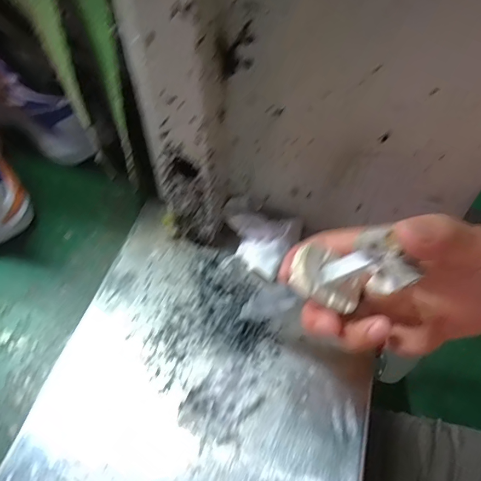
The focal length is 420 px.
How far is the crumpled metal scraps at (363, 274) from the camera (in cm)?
23.3
